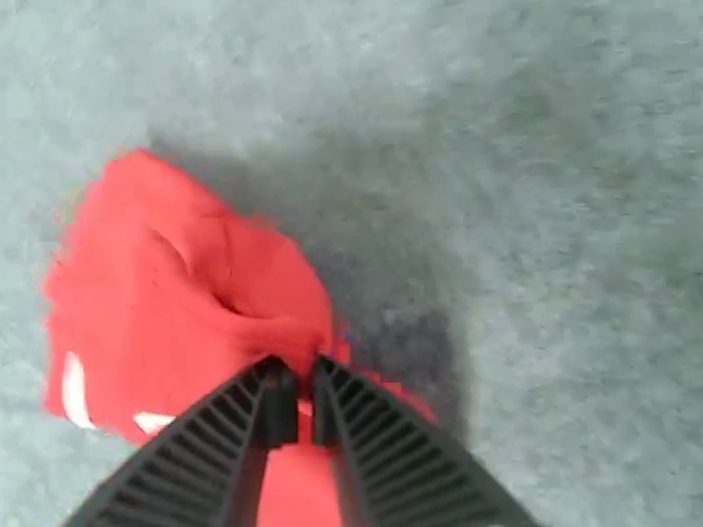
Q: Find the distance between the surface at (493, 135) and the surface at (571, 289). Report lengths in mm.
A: about 73 mm
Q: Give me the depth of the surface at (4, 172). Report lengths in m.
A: about 0.322 m
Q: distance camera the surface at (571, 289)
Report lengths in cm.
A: about 24.9 cm
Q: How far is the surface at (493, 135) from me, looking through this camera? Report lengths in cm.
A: about 26.1 cm
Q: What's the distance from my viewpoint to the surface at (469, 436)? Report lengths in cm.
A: about 25.4 cm
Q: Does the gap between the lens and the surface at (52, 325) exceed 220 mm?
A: yep
